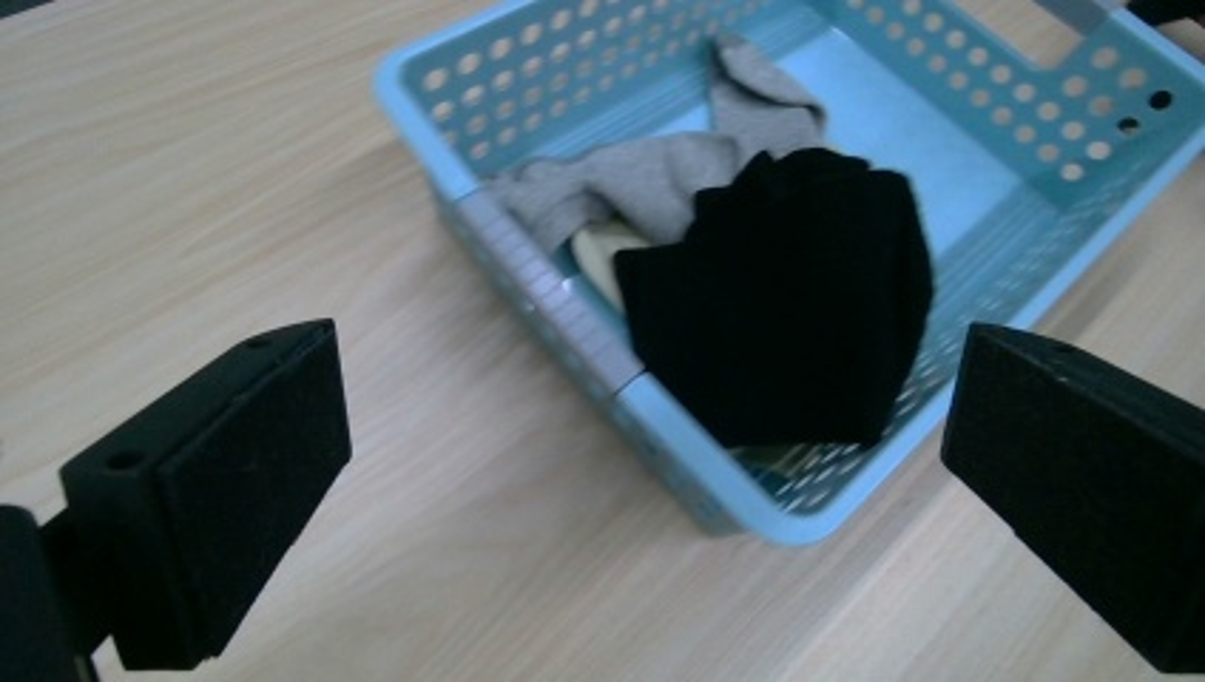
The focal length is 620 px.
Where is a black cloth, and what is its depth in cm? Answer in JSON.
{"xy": [777, 305], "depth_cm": 21.3}
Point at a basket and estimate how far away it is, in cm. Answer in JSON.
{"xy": [1035, 149], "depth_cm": 32.2}
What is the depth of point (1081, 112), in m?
0.298
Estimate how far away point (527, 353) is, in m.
0.266
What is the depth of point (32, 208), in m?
0.268
